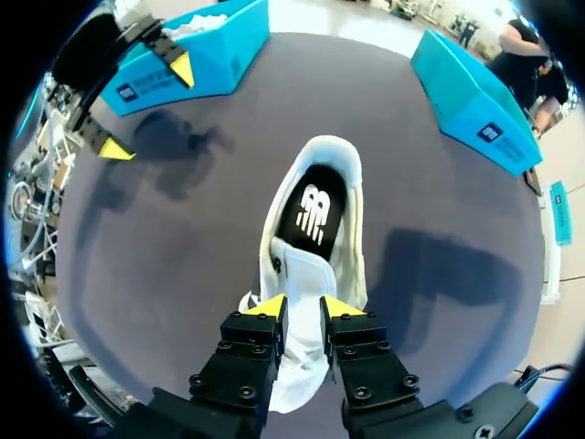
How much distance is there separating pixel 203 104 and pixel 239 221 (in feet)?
0.79

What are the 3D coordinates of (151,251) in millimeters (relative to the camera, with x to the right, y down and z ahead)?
(-224, 38, 213)

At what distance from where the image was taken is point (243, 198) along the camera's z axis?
23.5 cm

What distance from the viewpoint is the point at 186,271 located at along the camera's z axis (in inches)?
8.35

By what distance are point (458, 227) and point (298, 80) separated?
1.257 ft

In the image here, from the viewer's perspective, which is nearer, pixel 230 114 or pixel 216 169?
pixel 216 169

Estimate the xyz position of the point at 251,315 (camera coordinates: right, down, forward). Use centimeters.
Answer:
(-2.7, 4.6, 8.7)

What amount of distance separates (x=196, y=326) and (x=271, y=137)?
0.28 m

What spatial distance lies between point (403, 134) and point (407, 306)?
0.27m

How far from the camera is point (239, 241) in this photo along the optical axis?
0.736 ft

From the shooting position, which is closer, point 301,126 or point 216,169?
point 216,169

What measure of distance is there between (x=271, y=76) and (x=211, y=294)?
15.07 inches

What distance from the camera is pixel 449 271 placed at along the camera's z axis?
23.2cm

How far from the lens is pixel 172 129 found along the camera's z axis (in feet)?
0.83

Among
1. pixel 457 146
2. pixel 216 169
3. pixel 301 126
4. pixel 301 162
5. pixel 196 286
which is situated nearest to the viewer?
pixel 301 162

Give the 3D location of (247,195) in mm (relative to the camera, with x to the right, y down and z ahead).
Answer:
(-74, -38, 236)

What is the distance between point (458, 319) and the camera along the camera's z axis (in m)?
0.22

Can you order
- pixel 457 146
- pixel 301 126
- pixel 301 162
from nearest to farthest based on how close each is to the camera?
pixel 301 162 < pixel 301 126 < pixel 457 146

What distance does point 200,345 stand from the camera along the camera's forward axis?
0.19 m

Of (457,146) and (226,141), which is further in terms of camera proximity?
(457,146)

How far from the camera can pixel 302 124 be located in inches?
10.31

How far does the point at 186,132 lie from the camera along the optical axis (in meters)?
0.25

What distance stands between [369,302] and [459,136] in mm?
372
